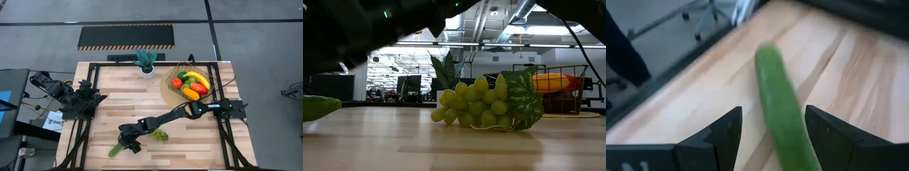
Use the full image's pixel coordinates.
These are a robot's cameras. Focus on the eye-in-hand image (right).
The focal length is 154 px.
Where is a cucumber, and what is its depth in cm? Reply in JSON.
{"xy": [777, 107], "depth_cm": 13.4}
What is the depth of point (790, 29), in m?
0.250
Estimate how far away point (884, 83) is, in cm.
19.0
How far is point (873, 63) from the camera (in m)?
0.209
